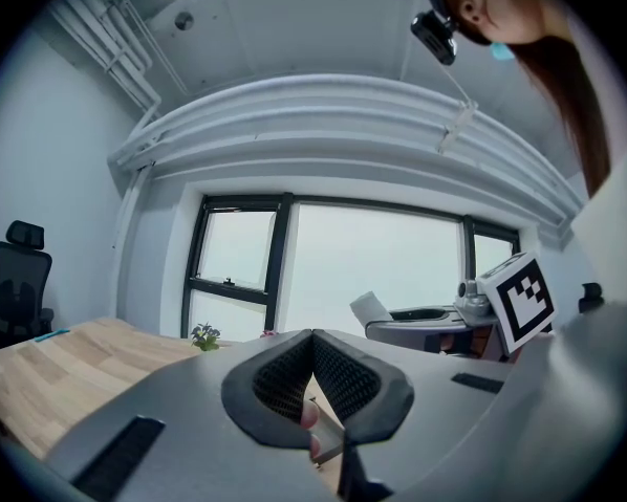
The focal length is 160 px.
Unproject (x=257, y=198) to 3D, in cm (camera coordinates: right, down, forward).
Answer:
(-50.8, -48.2, 135.7)

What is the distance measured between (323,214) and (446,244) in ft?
3.75

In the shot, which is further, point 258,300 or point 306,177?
point 258,300

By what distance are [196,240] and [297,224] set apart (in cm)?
100.6

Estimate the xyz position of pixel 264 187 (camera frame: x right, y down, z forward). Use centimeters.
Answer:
(-40.0, -53.4, 122.8)

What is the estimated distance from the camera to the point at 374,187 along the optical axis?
3.450ft

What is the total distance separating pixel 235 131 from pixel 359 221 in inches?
45.16

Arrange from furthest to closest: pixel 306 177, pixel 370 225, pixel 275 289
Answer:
pixel 370 225
pixel 275 289
pixel 306 177

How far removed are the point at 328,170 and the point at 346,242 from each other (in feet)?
1.89

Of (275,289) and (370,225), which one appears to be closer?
(275,289)

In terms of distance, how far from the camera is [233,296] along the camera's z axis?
1.23 meters

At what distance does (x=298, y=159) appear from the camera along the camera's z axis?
3.536 ft

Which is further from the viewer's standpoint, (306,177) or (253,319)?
(253,319)

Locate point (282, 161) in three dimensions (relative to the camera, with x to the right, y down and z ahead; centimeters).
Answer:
(-22.7, -67.2, 109.0)

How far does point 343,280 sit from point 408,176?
91.2 cm

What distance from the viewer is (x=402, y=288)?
117.9 cm

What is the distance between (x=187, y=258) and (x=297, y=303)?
1.14 metres

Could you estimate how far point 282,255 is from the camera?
1211 mm

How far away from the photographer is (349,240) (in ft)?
4.21

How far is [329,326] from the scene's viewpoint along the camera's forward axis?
117.8 centimetres

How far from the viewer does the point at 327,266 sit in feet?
4.14

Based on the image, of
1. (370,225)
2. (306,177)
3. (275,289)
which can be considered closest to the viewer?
(306,177)

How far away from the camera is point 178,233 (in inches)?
45.38
